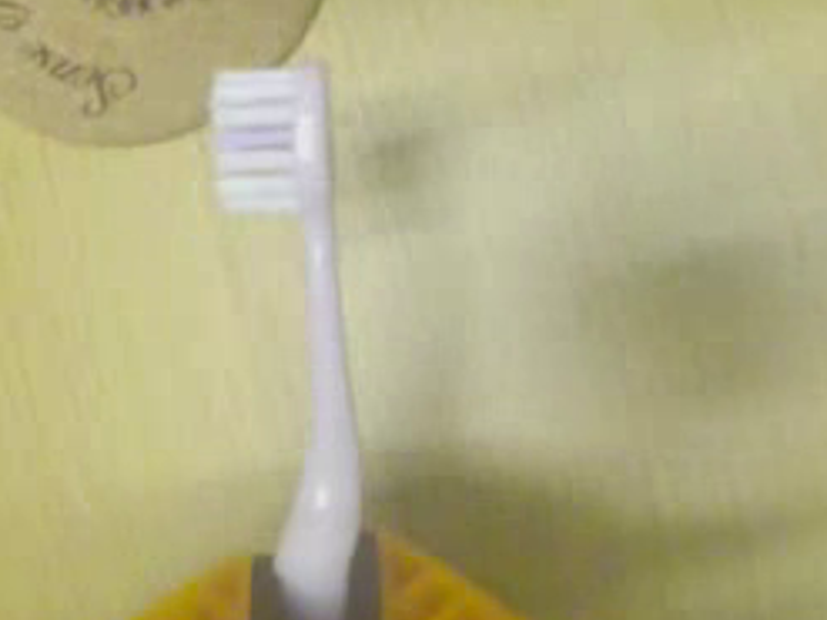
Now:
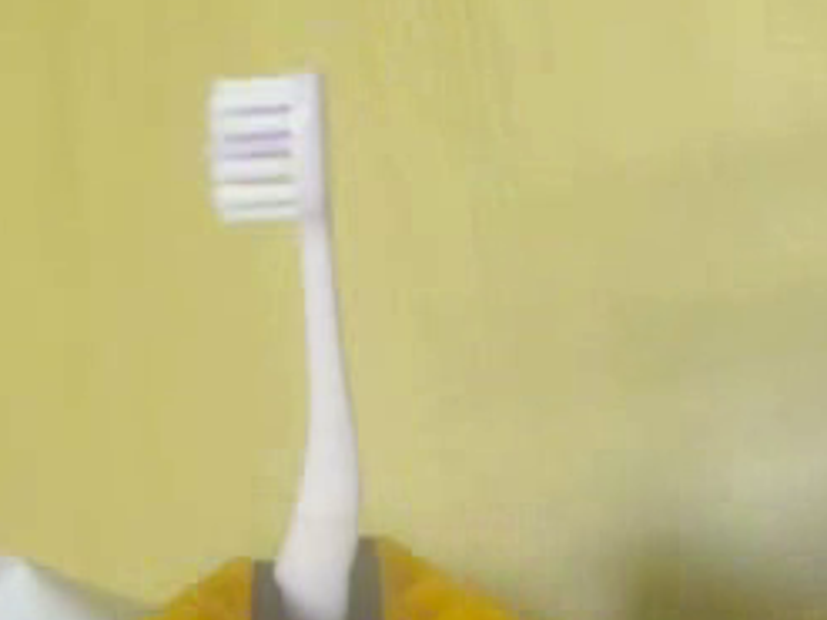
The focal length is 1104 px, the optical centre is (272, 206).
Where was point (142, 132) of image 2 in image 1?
out of view
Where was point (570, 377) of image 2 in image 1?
out of view
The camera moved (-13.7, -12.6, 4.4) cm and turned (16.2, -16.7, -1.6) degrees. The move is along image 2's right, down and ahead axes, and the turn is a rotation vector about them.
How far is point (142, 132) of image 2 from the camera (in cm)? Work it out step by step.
In image 1: out of view, so can't triangulate
Depth: about 41.0 cm
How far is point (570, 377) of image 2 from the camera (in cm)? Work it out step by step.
In image 1: out of view, so can't triangulate
Depth: about 29.1 cm
